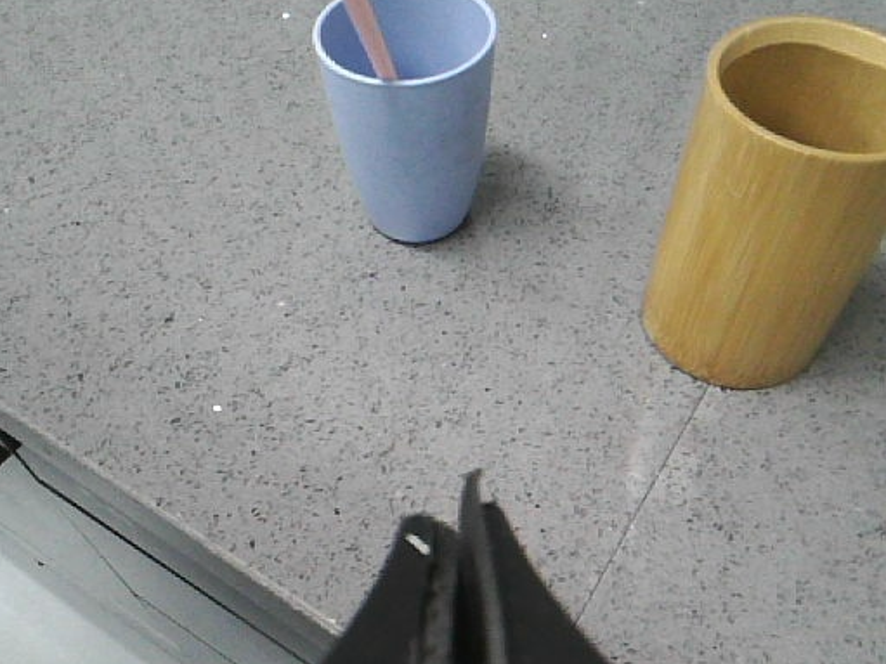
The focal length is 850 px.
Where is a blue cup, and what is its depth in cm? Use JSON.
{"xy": [411, 130], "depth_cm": 36.2}
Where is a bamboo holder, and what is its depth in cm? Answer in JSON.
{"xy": [822, 120], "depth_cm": 34.4}
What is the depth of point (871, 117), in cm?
32.8
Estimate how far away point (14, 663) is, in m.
1.191
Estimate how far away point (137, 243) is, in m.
0.440
